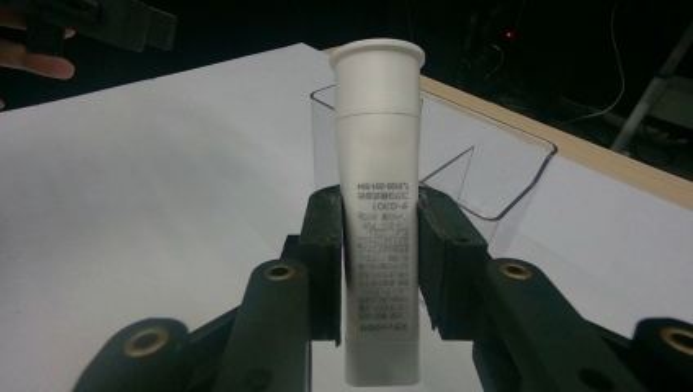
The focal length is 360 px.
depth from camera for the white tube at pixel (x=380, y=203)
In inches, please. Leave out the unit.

3.1

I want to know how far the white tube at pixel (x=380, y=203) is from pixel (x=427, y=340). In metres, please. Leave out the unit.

0.156

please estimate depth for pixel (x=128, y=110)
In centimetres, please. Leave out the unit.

39.9

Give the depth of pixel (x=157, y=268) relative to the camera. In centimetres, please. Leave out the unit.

23.6

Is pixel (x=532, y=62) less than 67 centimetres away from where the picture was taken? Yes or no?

No.

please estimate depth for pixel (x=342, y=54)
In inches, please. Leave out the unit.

3.2

